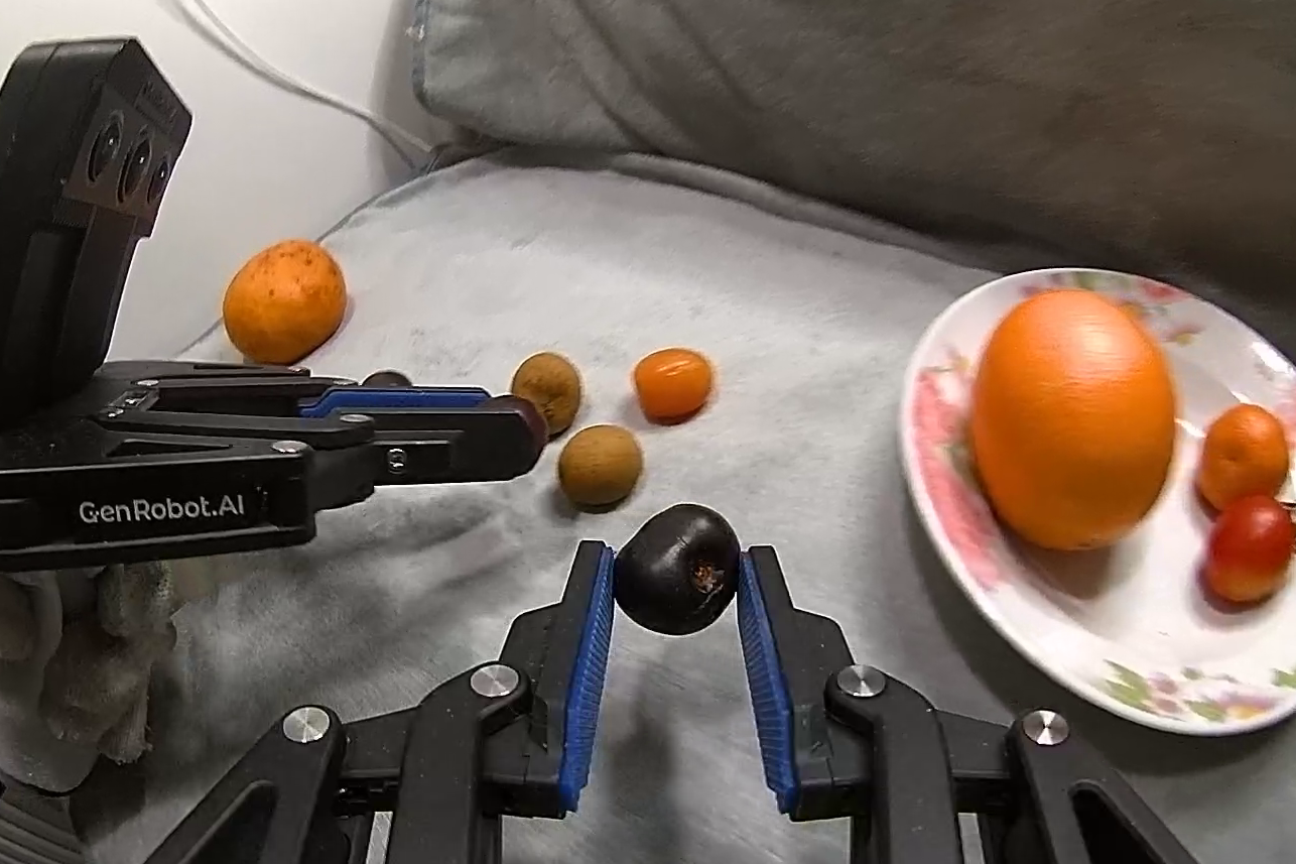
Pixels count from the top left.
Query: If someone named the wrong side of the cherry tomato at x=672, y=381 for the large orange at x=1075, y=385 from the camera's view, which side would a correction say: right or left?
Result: right
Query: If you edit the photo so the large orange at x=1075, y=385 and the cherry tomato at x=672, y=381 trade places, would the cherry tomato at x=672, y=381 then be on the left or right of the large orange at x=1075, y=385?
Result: right
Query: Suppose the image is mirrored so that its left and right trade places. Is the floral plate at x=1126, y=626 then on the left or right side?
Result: left
